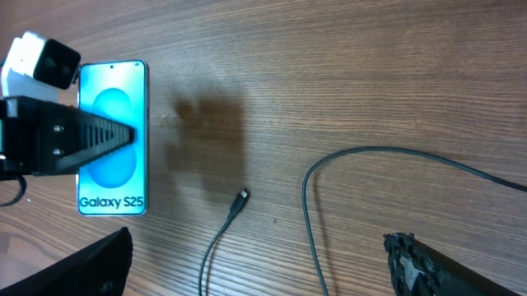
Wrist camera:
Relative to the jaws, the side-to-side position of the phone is fourteen centimetres left.
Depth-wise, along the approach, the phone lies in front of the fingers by fourteen centimetres.
